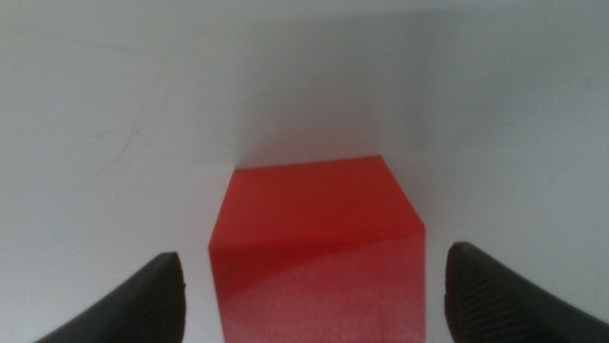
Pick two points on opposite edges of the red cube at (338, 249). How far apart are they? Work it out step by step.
True span ≈ 4.8 cm
Opposite edges: (209, 249), (424, 249)
Apparent span = 424 - 209 = 215 px
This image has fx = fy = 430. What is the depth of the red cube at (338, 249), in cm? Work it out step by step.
Distance from the camera = focal length · true span / apparent span = 430 · 4.8 / 215 = 9.6 cm
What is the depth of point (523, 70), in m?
0.13
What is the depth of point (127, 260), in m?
0.15
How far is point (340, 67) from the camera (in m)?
0.13
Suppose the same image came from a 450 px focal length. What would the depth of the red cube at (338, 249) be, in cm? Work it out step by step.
Distance from the camera = focal length · true span / apparent span = 450 · 4.8 / 215 = 10.0 cm
